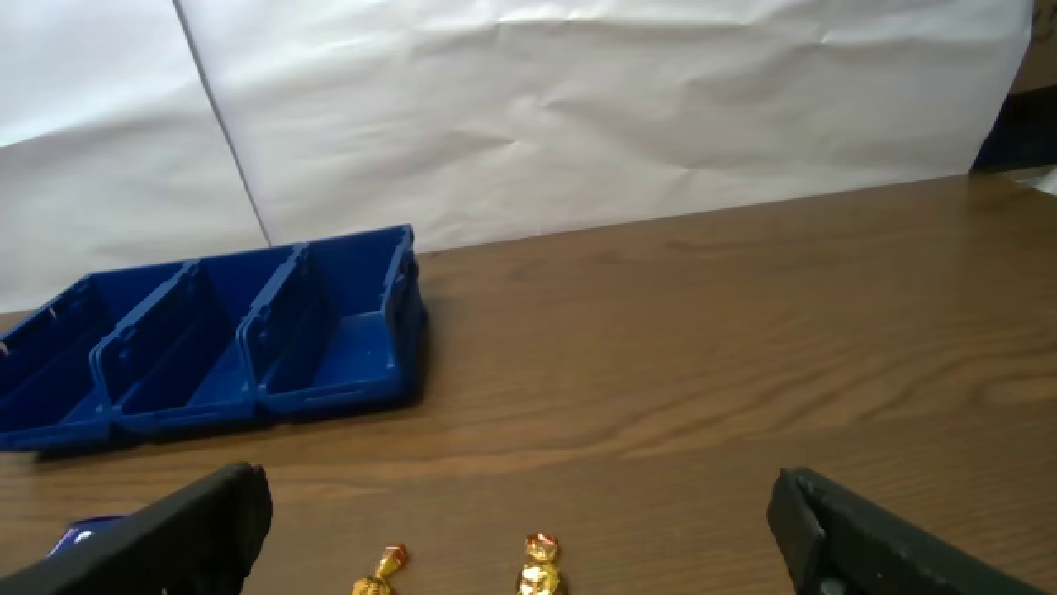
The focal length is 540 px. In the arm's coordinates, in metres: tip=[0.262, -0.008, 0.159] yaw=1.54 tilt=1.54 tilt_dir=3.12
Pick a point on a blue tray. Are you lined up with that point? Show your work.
Blue tray: at (215, 405)
Going straight down, the gripper lands: below the picture
Offset right in the picture ≈ -0.238 m
Offset up in the picture ≈ 0.207 m
Picture right, in the arm's axes = (cos(yaw), sin(yaw)) = (cos(1.54), sin(1.54)) = (0.031, 1.000)
Picture up, in the arm's axes = (-sin(yaw), cos(yaw)) = (-1.000, 0.031)
Move = offset right × picture right + offset up × picture up = -0.238 × (0.031, 1.000) + 0.207 × (-1.000, 0.031) = (-0.214, -0.232) m
New position = tip + move = (0.262, -0.008) + (-0.214, -0.232) = (0.048, -0.240) m
Length of the move = √((-0.214)² + (-0.232)²) = 0.316 m
Lined up (within 0.02 m)? 0.316 ≥ 0.02, so no
